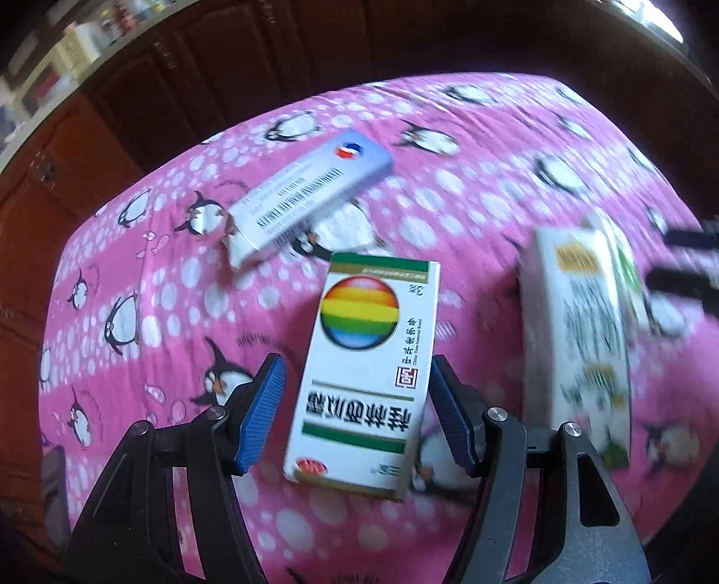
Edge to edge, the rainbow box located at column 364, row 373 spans 4.9cm.
